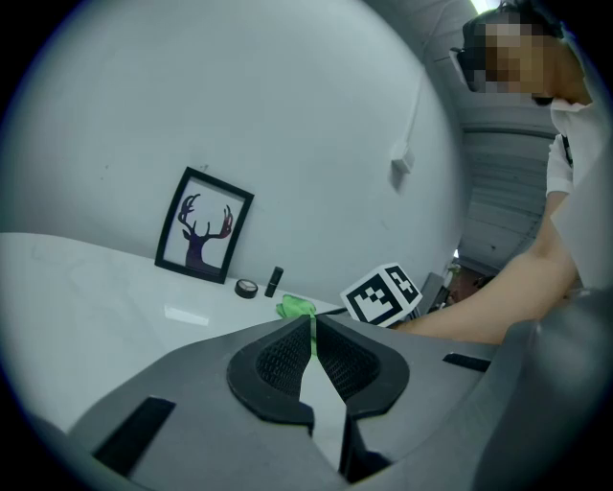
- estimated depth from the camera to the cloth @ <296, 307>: 28.1 cm.
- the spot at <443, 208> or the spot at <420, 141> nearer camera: The spot at <420, 141>.
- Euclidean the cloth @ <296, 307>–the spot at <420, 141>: 85.8 cm.
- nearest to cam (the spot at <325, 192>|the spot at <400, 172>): The spot at <325, 192>.
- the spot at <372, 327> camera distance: 8.3 cm.
